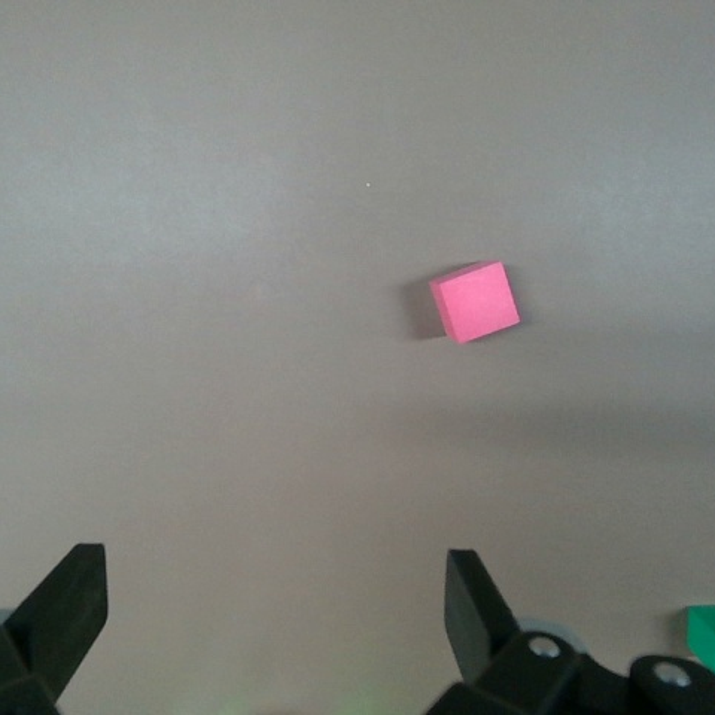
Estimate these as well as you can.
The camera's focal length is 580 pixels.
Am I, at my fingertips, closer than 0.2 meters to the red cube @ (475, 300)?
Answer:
No
